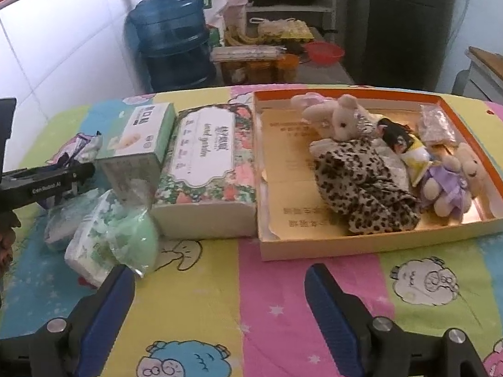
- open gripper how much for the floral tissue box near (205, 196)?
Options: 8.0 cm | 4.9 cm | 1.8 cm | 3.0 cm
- 8.0 cm
